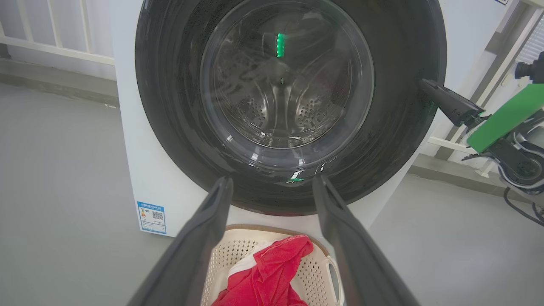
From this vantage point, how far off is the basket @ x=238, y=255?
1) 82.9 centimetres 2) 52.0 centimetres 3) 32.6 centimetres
2)
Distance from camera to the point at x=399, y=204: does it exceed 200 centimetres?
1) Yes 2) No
2)
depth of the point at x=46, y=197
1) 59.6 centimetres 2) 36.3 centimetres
1)
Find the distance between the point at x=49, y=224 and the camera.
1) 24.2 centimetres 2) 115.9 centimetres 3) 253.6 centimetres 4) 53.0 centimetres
4)
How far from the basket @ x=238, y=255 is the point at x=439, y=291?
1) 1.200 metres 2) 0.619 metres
2)
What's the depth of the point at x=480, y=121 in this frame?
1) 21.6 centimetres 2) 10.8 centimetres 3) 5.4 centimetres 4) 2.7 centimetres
1)
